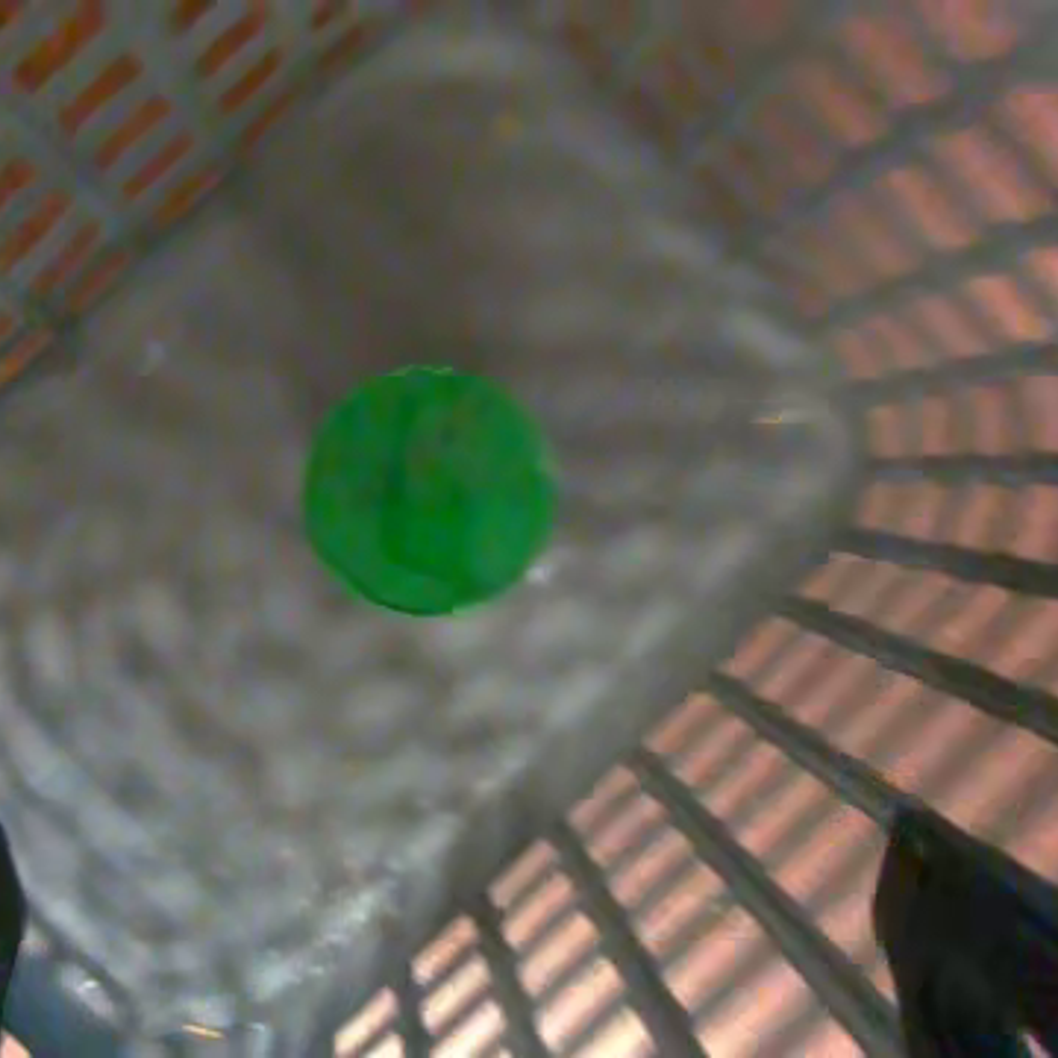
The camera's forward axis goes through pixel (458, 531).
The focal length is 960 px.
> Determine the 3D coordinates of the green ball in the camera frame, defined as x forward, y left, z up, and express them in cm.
24.8, 0.6, 1.1
